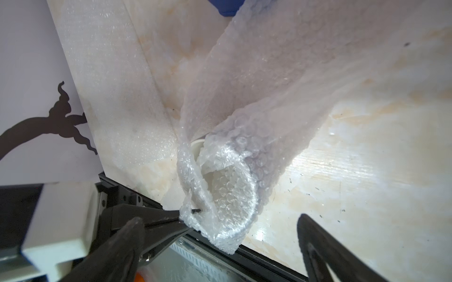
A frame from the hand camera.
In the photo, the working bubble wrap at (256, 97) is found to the right of the gripper.
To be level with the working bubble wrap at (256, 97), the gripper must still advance 135mm.
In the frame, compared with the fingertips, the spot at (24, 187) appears higher.
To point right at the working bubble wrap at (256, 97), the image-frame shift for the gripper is up.
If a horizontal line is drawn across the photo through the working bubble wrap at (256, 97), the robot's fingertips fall below it.
